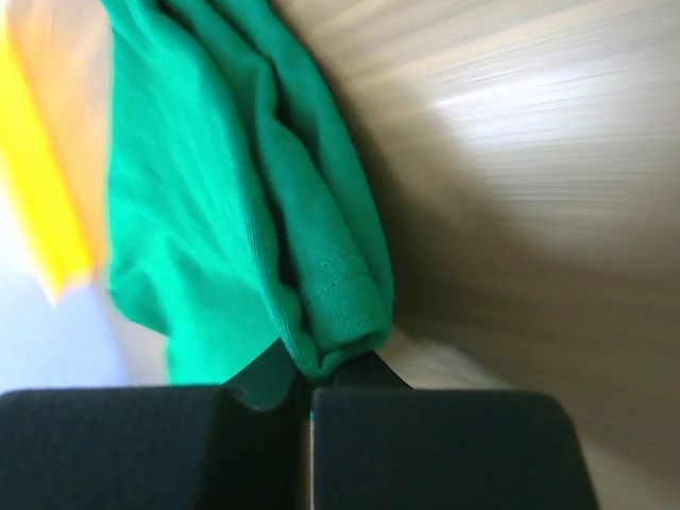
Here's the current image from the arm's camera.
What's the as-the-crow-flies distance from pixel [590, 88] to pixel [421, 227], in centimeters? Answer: 5.6 centimeters
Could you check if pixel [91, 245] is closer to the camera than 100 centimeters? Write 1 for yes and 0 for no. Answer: 1
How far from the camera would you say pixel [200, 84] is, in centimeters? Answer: 13.2 centimeters
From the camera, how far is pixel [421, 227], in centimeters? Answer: 12.4 centimeters
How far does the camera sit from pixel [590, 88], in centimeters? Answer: 8.1 centimeters
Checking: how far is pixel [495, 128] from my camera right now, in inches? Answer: 3.8 inches
